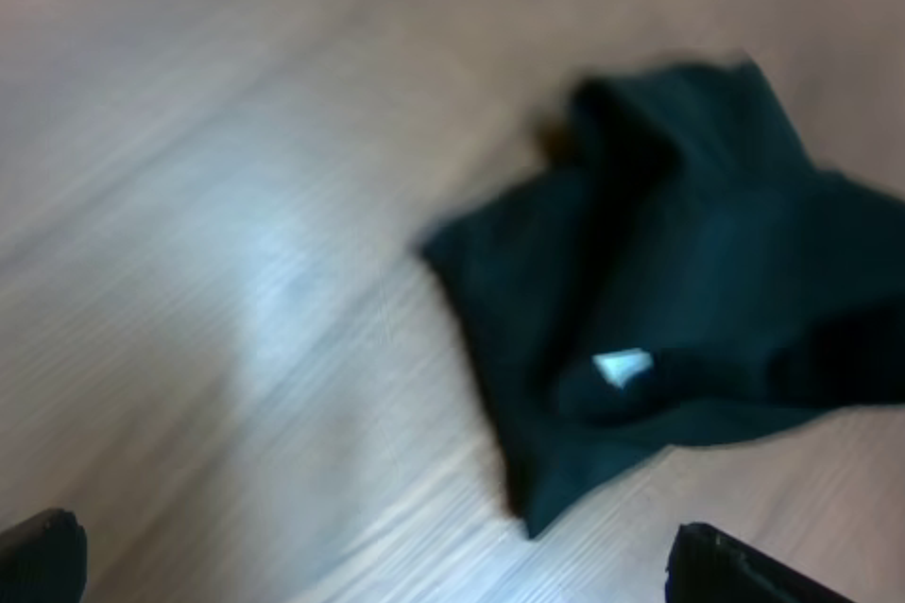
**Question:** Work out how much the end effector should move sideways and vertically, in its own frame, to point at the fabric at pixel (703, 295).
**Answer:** Right 5.4 in, down 1.2 in

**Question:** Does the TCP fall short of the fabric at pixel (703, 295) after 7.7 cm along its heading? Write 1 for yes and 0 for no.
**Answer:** 1

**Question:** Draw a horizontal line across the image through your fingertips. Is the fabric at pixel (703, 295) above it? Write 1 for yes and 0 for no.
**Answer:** 1

